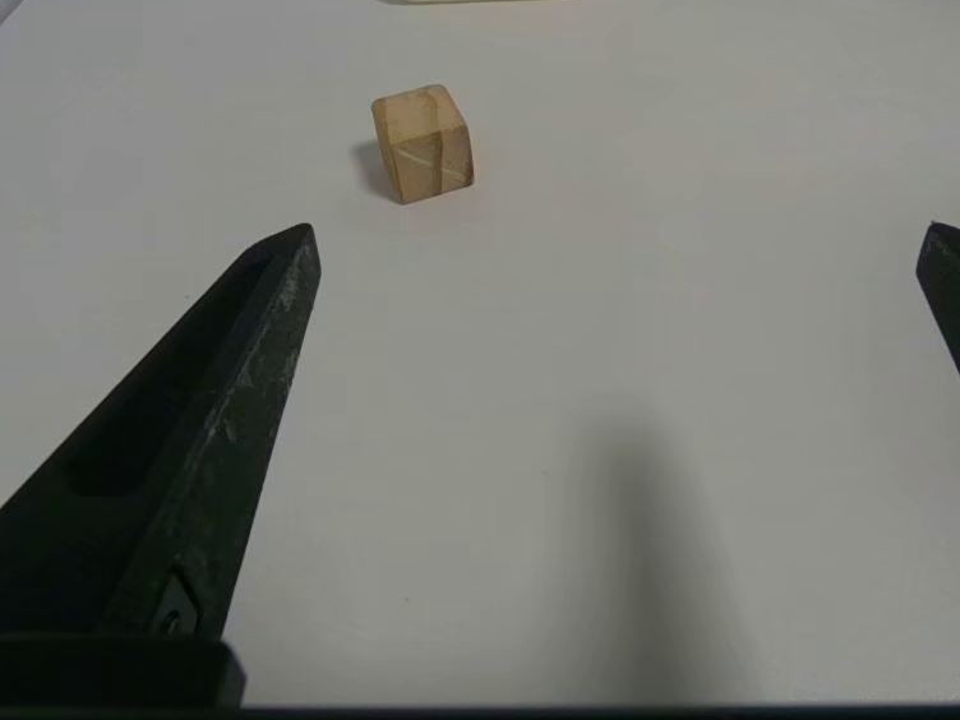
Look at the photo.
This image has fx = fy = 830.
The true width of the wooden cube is 27mm.
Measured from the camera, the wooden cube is 252mm away.
